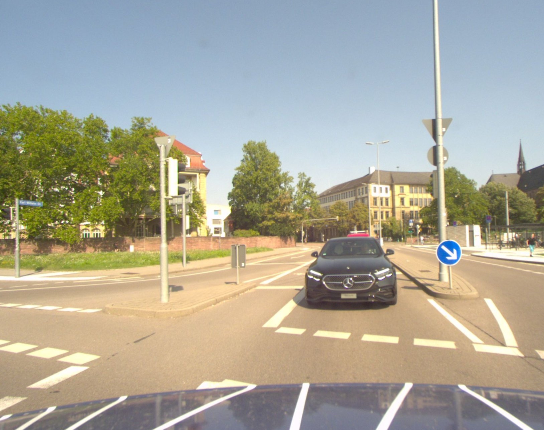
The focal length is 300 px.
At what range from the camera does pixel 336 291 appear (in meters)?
5.93

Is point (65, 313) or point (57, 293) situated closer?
point (65, 313)

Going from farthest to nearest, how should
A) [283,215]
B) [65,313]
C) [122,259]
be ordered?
1. [283,215]
2. [122,259]
3. [65,313]

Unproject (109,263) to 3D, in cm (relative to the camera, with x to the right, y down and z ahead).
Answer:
(-959, 298, 1948)

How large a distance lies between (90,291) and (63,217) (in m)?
38.6

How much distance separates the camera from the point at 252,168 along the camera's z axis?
6186cm

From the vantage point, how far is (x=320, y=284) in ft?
20.7

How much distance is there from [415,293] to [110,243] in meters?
44.6

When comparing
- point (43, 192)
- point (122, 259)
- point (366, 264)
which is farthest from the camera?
point (43, 192)

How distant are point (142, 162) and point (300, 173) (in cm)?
3133

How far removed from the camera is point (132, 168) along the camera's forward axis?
39941 millimetres

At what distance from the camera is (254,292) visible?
9.32m

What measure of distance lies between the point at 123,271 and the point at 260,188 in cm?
4862

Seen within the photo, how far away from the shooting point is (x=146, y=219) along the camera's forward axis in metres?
55.0

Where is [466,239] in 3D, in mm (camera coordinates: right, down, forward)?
(25096, 3068, 36119)

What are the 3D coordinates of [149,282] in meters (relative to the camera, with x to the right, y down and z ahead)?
(-5.24, 2.97, 13.91)

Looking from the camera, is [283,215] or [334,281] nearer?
[334,281]

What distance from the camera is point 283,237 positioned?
193ft

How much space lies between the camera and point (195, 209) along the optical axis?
4877 cm

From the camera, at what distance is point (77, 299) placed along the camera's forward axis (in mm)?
9719

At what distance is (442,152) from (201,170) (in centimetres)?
5629

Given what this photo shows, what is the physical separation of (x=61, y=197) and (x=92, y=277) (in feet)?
132

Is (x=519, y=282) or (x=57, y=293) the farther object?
(x=57, y=293)
